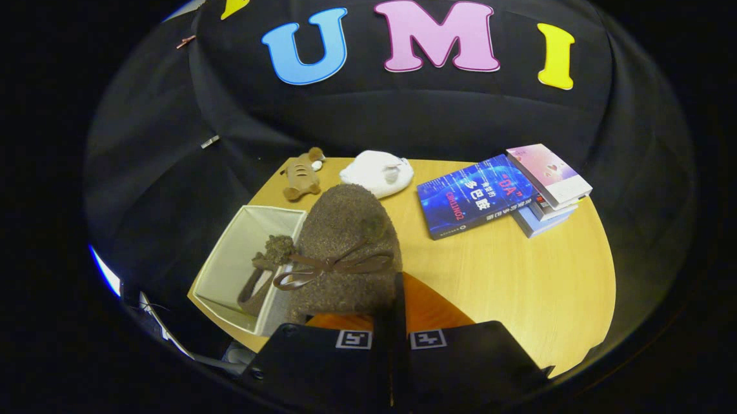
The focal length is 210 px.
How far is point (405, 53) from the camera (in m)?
0.51
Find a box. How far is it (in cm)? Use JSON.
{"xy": [232, 259], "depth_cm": 33.6}
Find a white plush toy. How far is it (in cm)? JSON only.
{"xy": [377, 172], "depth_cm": 52.7}
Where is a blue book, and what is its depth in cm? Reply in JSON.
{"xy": [474, 198], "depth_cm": 45.9}
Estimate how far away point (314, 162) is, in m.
0.73
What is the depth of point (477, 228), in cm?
46.7
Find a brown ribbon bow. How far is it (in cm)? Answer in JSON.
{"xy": [326, 267], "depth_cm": 12.4}
